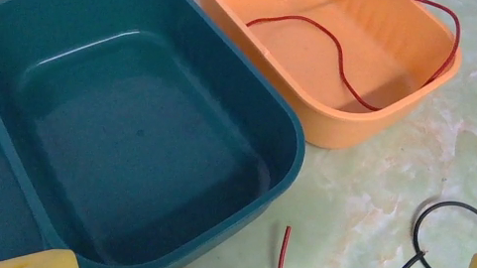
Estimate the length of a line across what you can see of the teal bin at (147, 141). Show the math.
Actual size ≈ 16.2 cm
Edges: (15, 171), (243, 57)
Size in the image = √((243 − 15)² + (171 − 57)²) = 255 px
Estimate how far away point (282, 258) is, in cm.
26.6
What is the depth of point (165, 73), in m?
0.350
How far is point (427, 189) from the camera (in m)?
0.322
